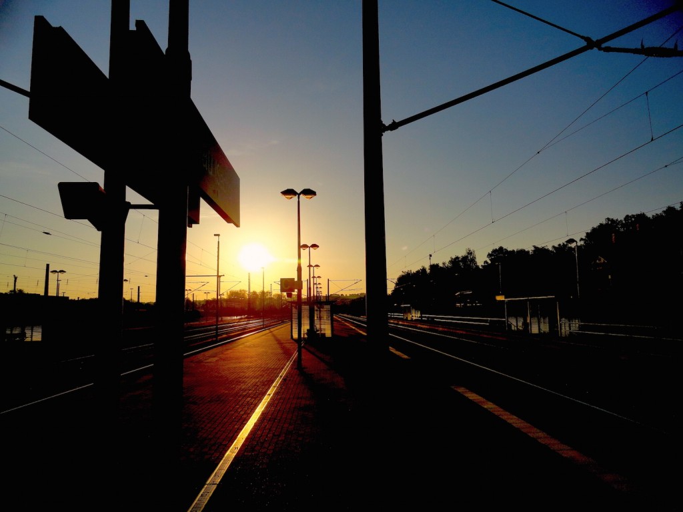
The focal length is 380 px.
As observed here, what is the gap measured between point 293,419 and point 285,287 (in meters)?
10.9

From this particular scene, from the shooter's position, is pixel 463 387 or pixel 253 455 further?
pixel 463 387

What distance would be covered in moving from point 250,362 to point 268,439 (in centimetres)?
1067

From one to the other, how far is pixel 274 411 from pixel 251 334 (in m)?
29.0

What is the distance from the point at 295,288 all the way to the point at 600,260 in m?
53.8

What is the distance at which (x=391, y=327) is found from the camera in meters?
51.1

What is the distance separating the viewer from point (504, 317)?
1357 inches

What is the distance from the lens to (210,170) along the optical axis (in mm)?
4500

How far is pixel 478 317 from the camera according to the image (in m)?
41.3

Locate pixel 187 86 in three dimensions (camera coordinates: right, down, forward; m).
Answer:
(-1.54, -1.70, 3.84)

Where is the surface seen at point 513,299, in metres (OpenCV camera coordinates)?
(13.30, 3.32, 29.53)

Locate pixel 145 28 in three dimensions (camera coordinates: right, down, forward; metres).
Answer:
(-1.57, -1.82, 3.05)

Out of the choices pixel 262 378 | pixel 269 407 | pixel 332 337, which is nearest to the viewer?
pixel 269 407

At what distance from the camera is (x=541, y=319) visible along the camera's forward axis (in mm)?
27219

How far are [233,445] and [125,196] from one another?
15.2ft

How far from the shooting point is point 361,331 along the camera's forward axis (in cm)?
3722

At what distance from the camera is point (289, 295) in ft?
82.5

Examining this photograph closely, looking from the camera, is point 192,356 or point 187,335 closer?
point 192,356

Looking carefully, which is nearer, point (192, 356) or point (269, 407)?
point (269, 407)

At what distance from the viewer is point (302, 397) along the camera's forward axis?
941 cm

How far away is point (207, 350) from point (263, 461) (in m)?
17.9

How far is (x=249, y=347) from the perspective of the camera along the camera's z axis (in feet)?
77.3

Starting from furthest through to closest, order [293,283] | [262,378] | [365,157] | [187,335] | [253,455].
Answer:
[187,335] > [293,283] > [262,378] > [253,455] > [365,157]
